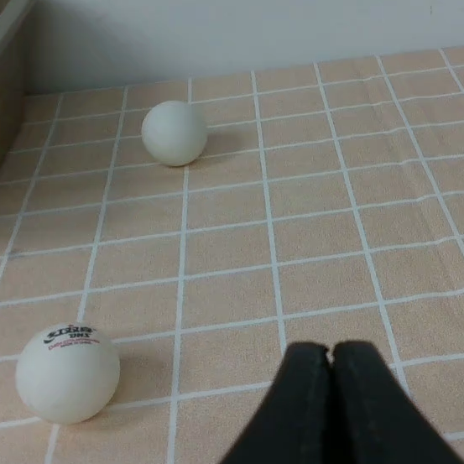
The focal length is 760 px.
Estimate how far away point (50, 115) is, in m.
0.549
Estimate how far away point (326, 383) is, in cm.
9.9
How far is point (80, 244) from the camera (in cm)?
41.5
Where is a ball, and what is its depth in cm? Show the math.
Position in the image: (67, 364)
Edges: (22, 350), (112, 395)
Size in pixels = sqrt((112 - 22)^2 + (395 - 350)^2) = 101 px
Real size ≈ 3.9 cm
Distance from the camera = focal length * real size / size in pixels = 760 * 3.9 / 101 = 29.3 cm
